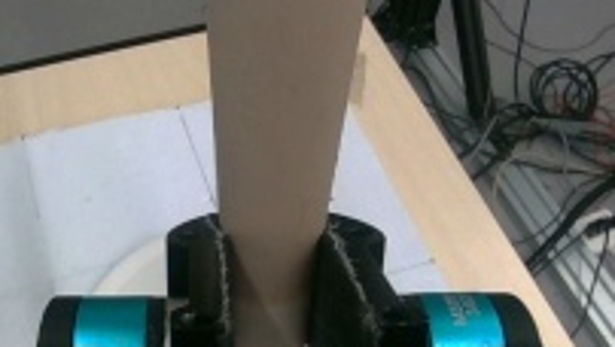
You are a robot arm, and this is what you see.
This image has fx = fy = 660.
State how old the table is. The photo can't show the table's age.
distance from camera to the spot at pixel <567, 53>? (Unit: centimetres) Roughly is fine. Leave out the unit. 172
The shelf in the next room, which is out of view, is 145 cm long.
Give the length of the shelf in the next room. 145 cm
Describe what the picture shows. A gripper with black and teal fingers holds a long, flat, brownish-grey piece above a wooden table partly covered in white sheets, with tangled cables off to the right.
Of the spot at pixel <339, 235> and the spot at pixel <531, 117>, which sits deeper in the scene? spot at pixel <531, 117>
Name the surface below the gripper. A light wooden table partly covered with white sheets
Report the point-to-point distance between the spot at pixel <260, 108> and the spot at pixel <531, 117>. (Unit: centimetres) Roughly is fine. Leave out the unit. 150
